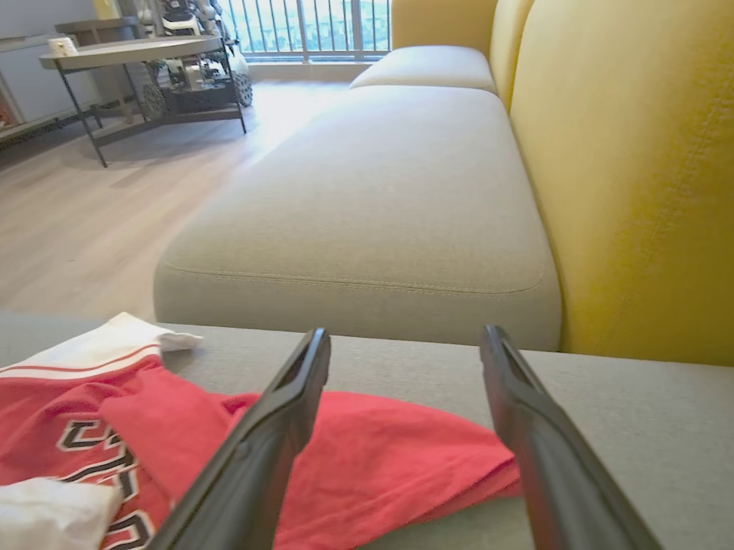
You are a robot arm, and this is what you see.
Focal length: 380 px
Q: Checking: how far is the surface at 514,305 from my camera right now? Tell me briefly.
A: Roughly 0.43 meters.
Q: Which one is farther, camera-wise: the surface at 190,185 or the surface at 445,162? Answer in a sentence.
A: The surface at 190,185 is further.
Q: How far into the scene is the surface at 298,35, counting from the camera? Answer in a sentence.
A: The camera is 3.45 meters from the surface at 298,35.
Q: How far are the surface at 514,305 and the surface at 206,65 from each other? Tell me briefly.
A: About 3.01 meters.
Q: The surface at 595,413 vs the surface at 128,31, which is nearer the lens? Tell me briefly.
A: Closer: the surface at 595,413
